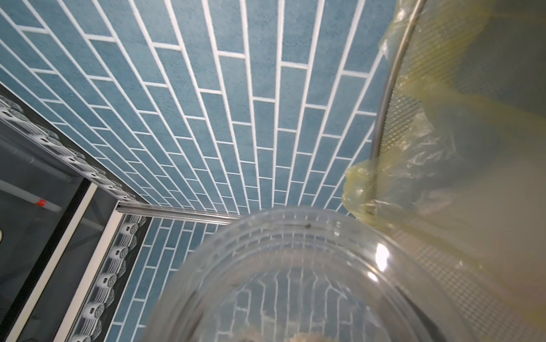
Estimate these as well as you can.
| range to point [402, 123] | 152 millimeters. |
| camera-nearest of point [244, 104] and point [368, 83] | Point [368, 83]. |
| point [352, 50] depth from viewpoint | 258 millimeters. |
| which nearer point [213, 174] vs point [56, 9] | Point [56, 9]. |
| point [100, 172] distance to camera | 645 millimeters. |
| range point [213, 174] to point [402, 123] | 490 millimeters. |
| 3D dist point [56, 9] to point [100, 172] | 470 millimeters. |
